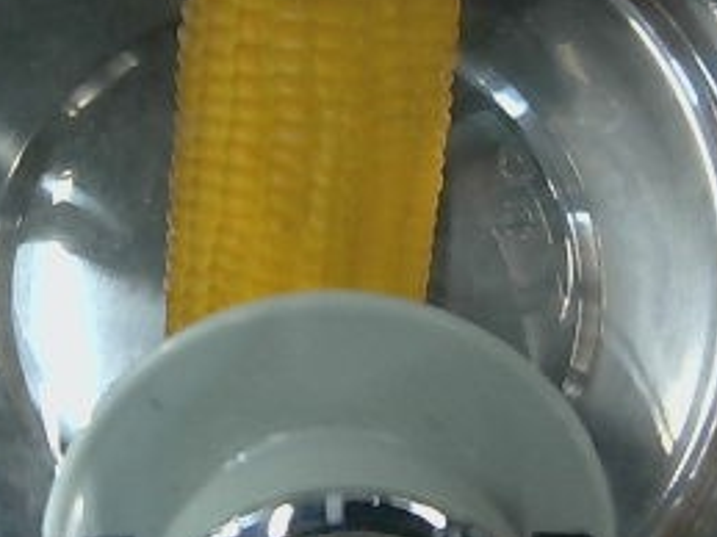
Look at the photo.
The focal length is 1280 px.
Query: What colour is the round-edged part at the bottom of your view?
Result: It is a pale grey-green.
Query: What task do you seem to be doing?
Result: Handling an ear of corn
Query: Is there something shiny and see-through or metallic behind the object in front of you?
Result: Yes, there is a shiny, rounded surface behind it.
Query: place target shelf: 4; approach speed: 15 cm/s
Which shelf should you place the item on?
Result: Shelf 4
Query: Can you measure the surface at (485, 56) to the corn seen at (314, 109)?
Result: 2.7 inches
